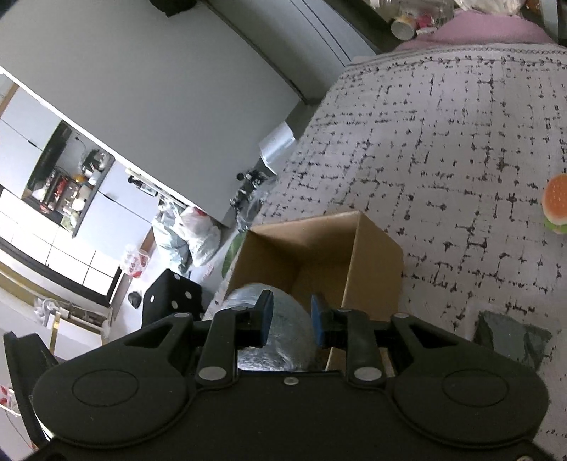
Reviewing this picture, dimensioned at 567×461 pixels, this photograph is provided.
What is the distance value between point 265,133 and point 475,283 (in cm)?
136.4

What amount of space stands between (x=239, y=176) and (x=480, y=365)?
1.362 meters

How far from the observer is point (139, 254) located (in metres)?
1.997

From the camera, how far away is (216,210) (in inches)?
52.10

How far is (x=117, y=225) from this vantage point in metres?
1.979

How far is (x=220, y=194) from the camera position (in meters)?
1.314

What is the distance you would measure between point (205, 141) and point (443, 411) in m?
1.325

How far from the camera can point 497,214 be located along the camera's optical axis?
194mm

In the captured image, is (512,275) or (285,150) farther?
(285,150)

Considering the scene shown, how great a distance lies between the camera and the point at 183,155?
1.139 m

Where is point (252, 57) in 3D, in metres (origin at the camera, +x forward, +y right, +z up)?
(1.202, -0.210, 0.962)

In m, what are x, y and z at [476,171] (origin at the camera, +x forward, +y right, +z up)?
(0.225, 0.195, 0.066)

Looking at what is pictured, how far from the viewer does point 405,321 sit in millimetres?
81

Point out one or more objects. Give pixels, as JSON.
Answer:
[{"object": "grey plush", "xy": [284, 330]}, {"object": "dark grey cloth", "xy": [510, 337]}, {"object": "burger-shaped plush", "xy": [556, 204]}]

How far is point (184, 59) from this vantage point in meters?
0.988

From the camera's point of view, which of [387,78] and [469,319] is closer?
[469,319]

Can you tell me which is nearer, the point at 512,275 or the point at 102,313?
the point at 512,275

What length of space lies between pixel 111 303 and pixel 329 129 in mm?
2999
